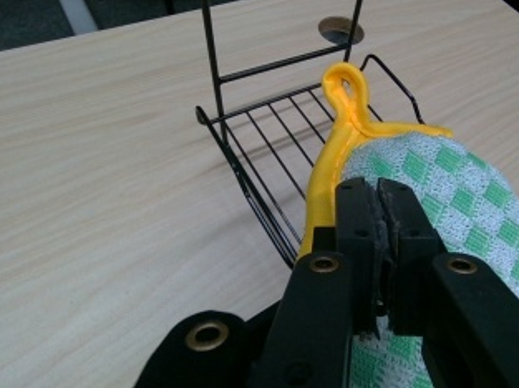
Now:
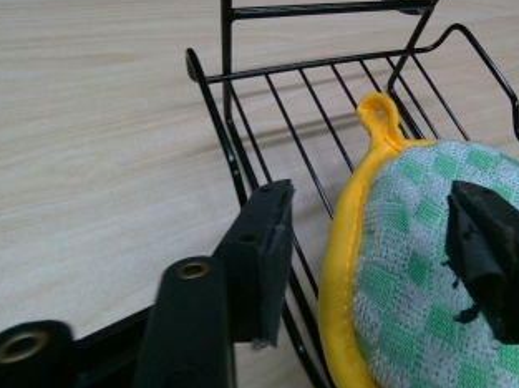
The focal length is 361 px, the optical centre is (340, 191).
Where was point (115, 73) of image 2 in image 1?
[146, 128]
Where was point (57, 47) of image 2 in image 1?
[105, 117]
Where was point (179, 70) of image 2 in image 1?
[188, 118]
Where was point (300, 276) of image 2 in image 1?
[290, 237]
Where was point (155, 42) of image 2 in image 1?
[167, 101]
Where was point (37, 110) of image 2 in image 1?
[103, 160]
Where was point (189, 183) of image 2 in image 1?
[208, 190]
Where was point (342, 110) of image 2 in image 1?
[300, 126]
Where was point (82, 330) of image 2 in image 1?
[160, 286]
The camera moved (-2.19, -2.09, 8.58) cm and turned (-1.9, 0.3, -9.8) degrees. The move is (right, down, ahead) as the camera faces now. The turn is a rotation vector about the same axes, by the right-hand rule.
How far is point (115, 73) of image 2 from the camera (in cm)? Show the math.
In image 1: (146, 128)
Lens distortion: small
Without the rotation = (146, 128) rotated by (1.9, -0.3, 9.8) degrees = (157, 83)
Parallax in x = 157 − 115 = 42 px
Pixels from centre = 157 − 340 = -183 px
Depth = (focal length × move right − pixels from centre × move ahead) / parallax = (361 × (-2.19) − (-183) × 8.58) / 42 = (-790.59 − (-1570.14)) / 42 = 779.55 / 42 = 18.6 cm
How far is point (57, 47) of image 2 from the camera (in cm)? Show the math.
In image 1: (105, 117)
Lens distortion: small
Without the rotation = (105, 117) rotated by (1.9, -0.3, 9.8) degrees = (117, 65)
Parallax in x = 117 − 57 = 60 px
Pixels from centre = 117 − 340 = -223 px
Depth = (focal length × move right − pixels from centre × move ahead) / parallax = (361 × (-2.19) − (-223) × 8.58) / 60 = (-790.59 − (-1913.34)) / 60 = 1122.75 / 60 = 18.7 cm
